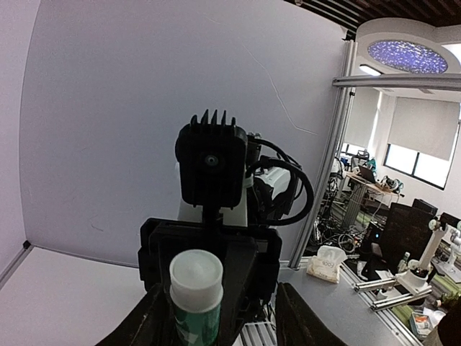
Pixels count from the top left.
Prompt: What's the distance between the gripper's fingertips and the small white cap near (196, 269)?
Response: 2.7 cm.

